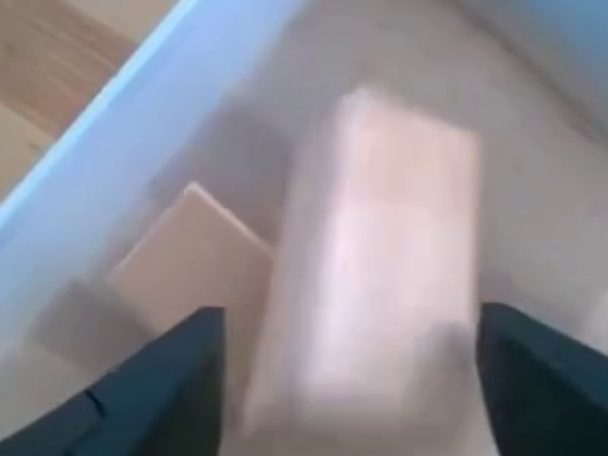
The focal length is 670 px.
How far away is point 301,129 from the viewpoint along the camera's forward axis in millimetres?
170

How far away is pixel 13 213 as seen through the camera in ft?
0.323

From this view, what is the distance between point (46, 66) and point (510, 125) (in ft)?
0.396

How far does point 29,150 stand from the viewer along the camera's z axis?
16.4 cm

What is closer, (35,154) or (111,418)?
(111,418)

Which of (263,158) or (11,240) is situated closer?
(11,240)

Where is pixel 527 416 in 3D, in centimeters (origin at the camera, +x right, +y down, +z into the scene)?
(2.9, 2.4, 8.7)

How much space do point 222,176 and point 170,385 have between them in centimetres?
9.7

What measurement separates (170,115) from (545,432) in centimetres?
11.8

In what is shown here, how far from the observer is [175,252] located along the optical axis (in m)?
0.167

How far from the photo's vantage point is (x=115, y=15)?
166 millimetres

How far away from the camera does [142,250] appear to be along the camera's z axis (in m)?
0.167

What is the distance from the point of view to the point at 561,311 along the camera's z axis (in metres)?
0.179

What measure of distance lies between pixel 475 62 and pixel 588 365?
112 mm

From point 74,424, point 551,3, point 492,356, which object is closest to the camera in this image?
point 74,424

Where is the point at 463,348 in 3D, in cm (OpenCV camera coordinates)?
(2.7, 2.0, 11.1)

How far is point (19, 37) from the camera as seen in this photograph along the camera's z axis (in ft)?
0.537
